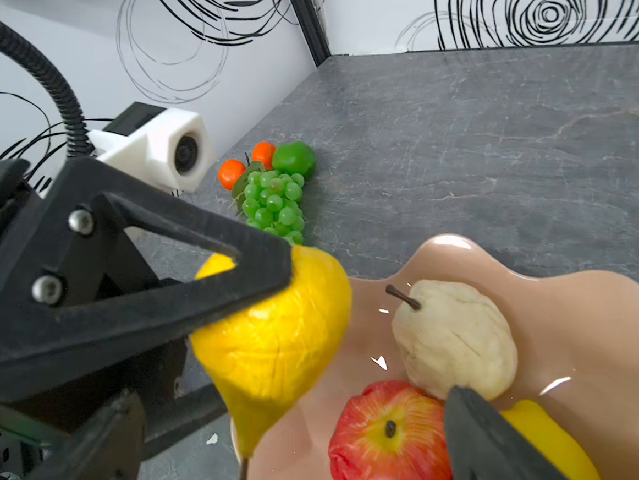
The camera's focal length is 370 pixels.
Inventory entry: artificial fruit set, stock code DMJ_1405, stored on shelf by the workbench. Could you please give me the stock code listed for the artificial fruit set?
DMJ_1405

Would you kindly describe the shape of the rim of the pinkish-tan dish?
The rim has a wavy, scalloped shape.

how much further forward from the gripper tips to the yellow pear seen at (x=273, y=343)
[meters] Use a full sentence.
Only counting the approach direction, the yellow pear seen at (x=273, y=343) is forward of the fingertip plane by 0.015 m.

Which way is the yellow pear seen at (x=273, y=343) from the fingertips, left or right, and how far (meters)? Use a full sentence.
The horizontal offset in the image from the tool tip to the yellow pear seen at (x=273, y=343) is 0.004 m left.

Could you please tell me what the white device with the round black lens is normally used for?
Capturing images or video

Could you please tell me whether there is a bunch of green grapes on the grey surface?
Yes, there is a bunch of green grapes on the grey surface.

